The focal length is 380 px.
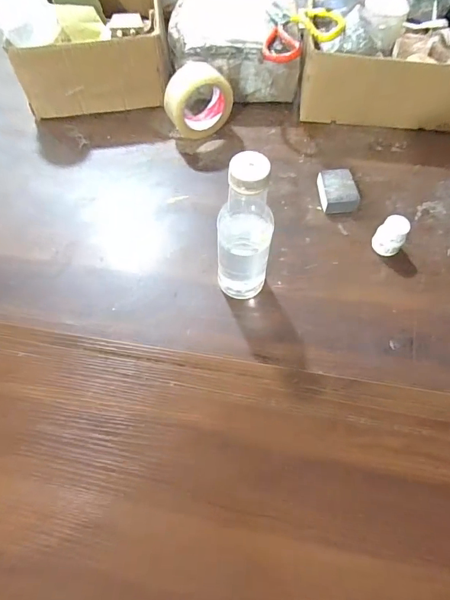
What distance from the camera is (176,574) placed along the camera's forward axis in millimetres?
360

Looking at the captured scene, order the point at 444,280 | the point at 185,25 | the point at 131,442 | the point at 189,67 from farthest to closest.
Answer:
the point at 185,25, the point at 189,67, the point at 444,280, the point at 131,442

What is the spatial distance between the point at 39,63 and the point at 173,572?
0.71m

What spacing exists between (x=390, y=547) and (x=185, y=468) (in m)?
0.21

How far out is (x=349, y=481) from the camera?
387 mm

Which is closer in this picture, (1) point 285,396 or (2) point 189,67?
(1) point 285,396

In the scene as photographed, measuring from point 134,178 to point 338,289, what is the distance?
14.40 inches

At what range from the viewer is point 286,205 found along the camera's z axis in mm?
599

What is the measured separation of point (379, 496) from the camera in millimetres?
381

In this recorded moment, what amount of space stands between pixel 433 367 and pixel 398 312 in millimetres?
81

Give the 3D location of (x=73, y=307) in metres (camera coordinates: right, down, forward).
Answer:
(-0.201, 0.011, 0.510)

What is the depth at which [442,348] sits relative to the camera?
1.634 ft

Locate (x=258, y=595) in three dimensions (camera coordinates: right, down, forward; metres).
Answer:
(0.031, 0.271, 0.351)

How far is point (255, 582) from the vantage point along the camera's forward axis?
35.6 centimetres

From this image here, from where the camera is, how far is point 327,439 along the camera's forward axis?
0.41 m

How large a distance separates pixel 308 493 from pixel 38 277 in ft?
1.41

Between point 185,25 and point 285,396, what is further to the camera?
point 185,25

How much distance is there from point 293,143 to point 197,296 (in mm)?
338

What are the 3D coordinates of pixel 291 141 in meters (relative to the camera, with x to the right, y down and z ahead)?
(0.116, -0.276, 0.667)

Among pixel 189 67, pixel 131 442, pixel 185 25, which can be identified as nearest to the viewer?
pixel 131 442

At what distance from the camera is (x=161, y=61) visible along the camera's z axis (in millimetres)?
635

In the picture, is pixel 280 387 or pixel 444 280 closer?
pixel 280 387

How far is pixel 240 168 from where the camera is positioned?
35.7 centimetres
